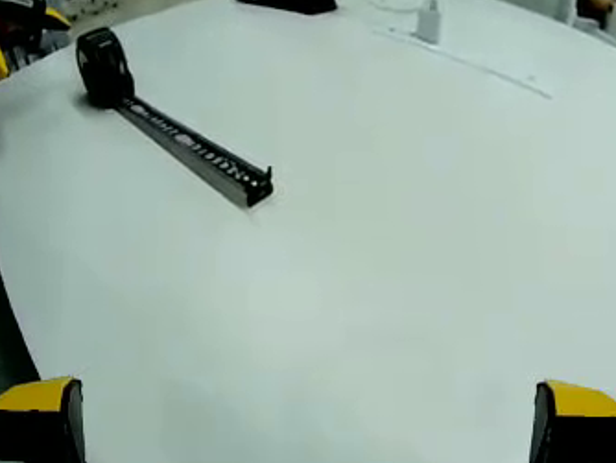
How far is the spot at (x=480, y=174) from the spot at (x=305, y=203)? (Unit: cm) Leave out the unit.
14.9
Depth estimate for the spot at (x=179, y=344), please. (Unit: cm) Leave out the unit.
20.2
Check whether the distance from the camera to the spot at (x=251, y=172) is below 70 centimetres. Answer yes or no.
Yes
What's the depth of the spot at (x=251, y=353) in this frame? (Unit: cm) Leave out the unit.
20.0
